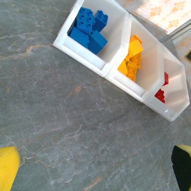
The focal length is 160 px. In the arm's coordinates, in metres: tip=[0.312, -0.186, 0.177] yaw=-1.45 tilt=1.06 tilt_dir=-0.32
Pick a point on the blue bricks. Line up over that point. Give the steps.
Blue bricks: pixel (88, 30)
Spot straight below the gripper: (22, 164)
Error right in the picture ≈ 0.071 m
Error up in the picture ≈ 0.257 m
Picture right, in the arm's axes = (cos(yaw), sin(yaw)) = (cos(-1.45), sin(-1.45)) = (0.121, -0.993)
Picture up, in the arm's axes = (-sin(yaw), cos(yaw)) = (0.993, 0.121)
Move = error right × picture right + error up × picture up = 0.071 × (0.121, -0.993) + 0.257 × (0.993, 0.121) = (0.264, -0.039) m
Goal = tip + move = (0.312, -0.186) + (0.264, -0.039) = (0.576, -0.225) m
Distance to move = √(0.264² + (-0.039)²) = 0.267 m
Lined up before moving (within 0.02 m)? 0.267 ≥ 0.02, so no
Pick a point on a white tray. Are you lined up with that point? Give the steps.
White tray: pixel (80, 55)
Spot straight below the gripper: (22, 164)
Error right in the picture ≈ 0.061 m
Error up in the picture ≈ 0.192 m
Picture right, in the arm's axes = (cos(yaw), sin(yaw)) = (cos(-1.45), sin(-1.45)) = (0.121, -0.993)
Picture up, in the arm's axes = (-sin(yaw), cos(yaw)) = (0.993, 0.121)
Move = error right × picture right + error up × picture up = 0.061 × (0.121, -0.993) + 0.192 × (0.993, 0.121) = (0.198, -0.037) m
Goal = tip + move = (0.312, -0.186) + (0.198, -0.037) = (0.510, -0.223) m
Distance to move = √(0.198² + (-0.037)²) = 0.201 m
Lined up (within 0.02 m)? 0.201 ≥ 0.02, so no
